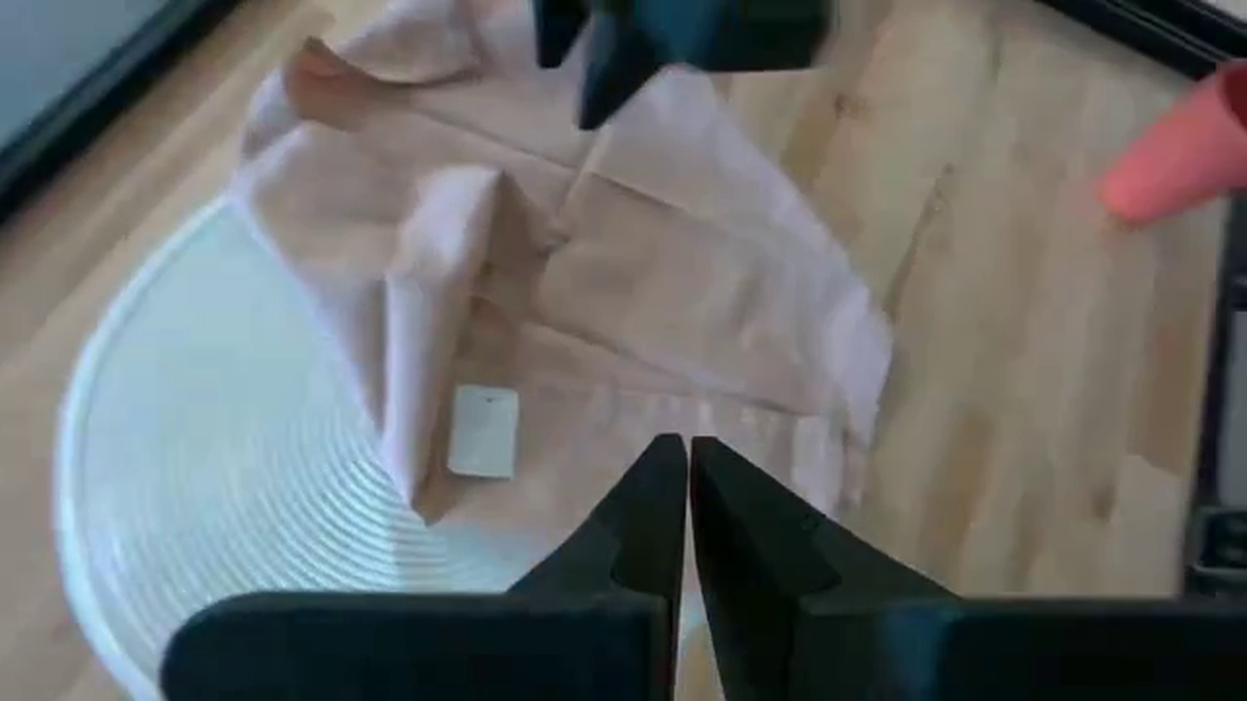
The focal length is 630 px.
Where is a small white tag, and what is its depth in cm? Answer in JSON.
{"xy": [488, 405], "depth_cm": 36.7}
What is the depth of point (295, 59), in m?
0.419
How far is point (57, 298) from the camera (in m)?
0.346
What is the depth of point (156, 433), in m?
0.332
